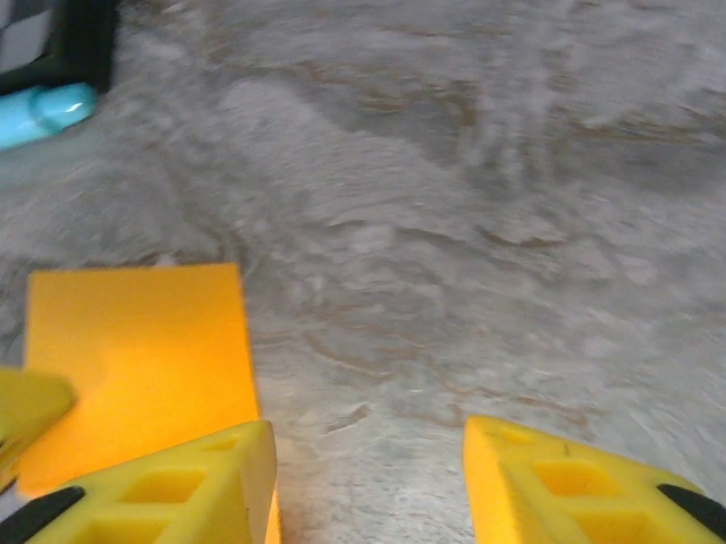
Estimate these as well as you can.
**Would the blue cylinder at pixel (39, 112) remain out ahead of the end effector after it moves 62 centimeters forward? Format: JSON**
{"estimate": false}

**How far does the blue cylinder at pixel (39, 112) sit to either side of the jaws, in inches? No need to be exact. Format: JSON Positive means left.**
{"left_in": 9}

